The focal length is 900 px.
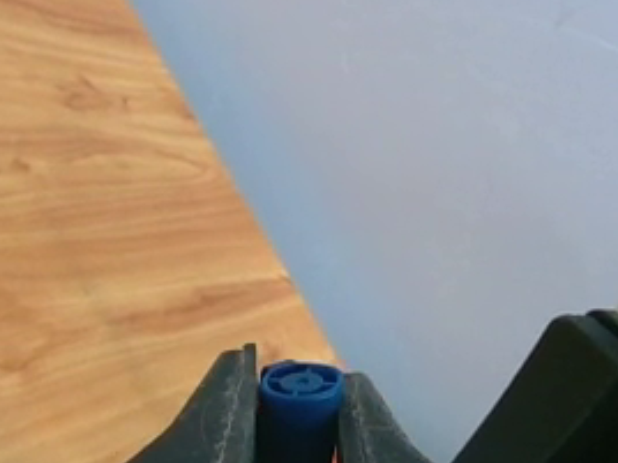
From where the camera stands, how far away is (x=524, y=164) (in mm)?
743

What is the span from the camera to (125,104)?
2.281 feet

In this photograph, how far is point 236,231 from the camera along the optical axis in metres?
0.73

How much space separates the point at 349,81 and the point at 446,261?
7.02 inches

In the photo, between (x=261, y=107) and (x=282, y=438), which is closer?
(x=282, y=438)

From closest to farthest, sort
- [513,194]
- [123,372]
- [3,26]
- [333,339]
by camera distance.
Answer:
[123,372], [3,26], [513,194], [333,339]

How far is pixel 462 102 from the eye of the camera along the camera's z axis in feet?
2.50

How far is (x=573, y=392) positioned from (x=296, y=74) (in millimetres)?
657

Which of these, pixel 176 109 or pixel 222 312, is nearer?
pixel 222 312

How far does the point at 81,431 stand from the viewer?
1.478 feet

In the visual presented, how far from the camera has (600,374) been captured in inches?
7.16

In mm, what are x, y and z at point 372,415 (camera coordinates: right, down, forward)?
(8, 24, 118)

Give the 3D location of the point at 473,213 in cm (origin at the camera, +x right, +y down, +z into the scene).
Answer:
(13.8, -1.5, 76.0)

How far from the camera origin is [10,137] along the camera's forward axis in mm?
546

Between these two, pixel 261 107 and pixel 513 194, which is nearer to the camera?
pixel 513 194

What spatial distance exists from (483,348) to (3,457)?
18.18 inches

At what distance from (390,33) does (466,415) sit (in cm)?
33.5

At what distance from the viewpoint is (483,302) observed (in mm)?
761

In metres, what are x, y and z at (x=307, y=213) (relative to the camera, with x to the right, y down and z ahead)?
(-0.001, -0.016, 0.815)

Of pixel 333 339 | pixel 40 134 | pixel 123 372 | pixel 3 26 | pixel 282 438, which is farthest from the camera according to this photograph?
pixel 333 339

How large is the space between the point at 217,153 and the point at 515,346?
322mm

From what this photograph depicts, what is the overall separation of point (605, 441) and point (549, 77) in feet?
1.92

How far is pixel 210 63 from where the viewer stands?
846 millimetres
